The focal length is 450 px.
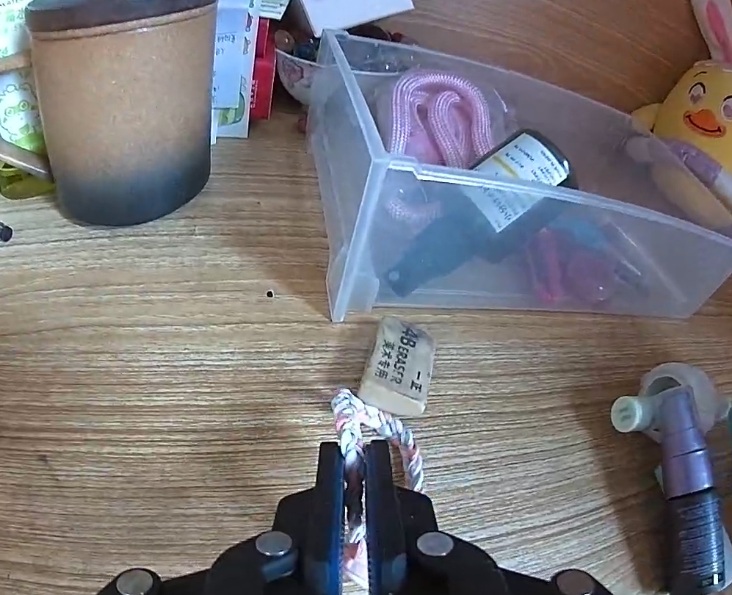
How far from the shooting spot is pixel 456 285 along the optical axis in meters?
0.191

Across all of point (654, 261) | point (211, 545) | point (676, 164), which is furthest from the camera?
point (676, 164)

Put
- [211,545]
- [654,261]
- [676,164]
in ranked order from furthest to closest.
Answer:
[676,164], [654,261], [211,545]

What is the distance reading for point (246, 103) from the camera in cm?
26.0

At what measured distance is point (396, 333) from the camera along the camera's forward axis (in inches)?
6.89

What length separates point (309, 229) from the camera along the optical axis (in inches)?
8.89

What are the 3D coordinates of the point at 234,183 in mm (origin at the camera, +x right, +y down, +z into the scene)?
(-73, -65, 241)

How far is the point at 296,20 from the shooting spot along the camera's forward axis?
0.862 feet

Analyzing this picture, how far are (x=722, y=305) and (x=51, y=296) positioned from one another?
1.492 feet

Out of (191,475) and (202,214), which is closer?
(191,475)

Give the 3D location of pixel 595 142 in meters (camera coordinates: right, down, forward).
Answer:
(0.185, -0.129, 0.319)

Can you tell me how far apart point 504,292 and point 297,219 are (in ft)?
0.359

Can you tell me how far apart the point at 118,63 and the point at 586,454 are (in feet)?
0.813

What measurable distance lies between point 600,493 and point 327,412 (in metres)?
0.118

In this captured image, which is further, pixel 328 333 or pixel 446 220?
pixel 328 333

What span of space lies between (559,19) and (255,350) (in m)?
0.401

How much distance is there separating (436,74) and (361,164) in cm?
14.6

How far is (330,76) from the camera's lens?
0.209m

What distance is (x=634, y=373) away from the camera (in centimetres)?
20.9

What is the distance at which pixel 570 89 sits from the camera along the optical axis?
0.397 m

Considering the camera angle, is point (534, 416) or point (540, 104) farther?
point (540, 104)

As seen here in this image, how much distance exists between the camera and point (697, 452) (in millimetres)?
136

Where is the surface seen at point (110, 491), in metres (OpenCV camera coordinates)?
(-0.083, 0.061, 0.119)
